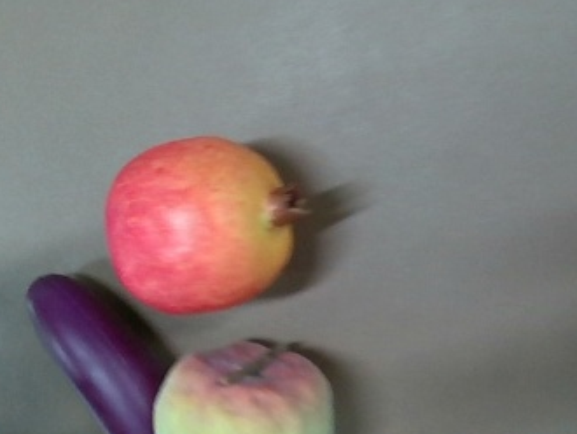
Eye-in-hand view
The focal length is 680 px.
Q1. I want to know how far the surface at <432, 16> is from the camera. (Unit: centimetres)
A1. 29.9 centimetres

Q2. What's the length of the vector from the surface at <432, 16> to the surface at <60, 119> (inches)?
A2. 8.0 inches

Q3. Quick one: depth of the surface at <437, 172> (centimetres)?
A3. 30.7 centimetres

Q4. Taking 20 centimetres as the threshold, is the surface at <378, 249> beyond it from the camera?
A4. Yep

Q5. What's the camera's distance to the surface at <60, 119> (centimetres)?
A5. 37.6 centimetres

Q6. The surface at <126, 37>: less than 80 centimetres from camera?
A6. Yep

